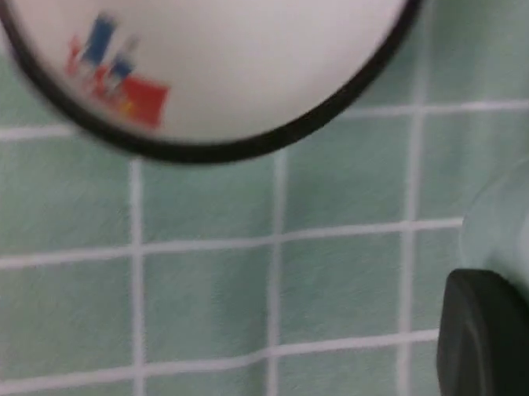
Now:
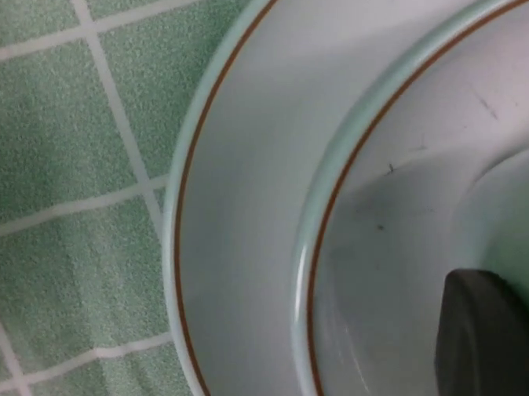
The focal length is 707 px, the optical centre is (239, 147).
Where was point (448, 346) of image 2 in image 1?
on the gripper
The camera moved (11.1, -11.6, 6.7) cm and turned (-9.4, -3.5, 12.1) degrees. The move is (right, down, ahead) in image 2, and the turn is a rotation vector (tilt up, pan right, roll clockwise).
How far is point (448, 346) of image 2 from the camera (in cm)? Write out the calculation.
Match in image 1: it moves with the camera, so can't triangulate
Depth: about 11.4 cm
